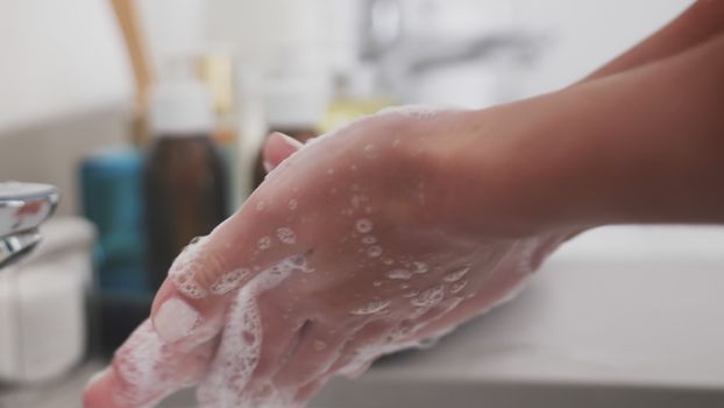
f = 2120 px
Question: What distance is the bottle with white cap at (179, 170) from the camera at? No need to be exact.
Answer: 47 in

Question: Which one is farther, camera-wise: the surface at (106, 201) or the surface at (673, 122)?
Answer: the surface at (106, 201)

Question: Let me know the depth of the surface at (634, 178). No need to be exact.
Answer: 26 in

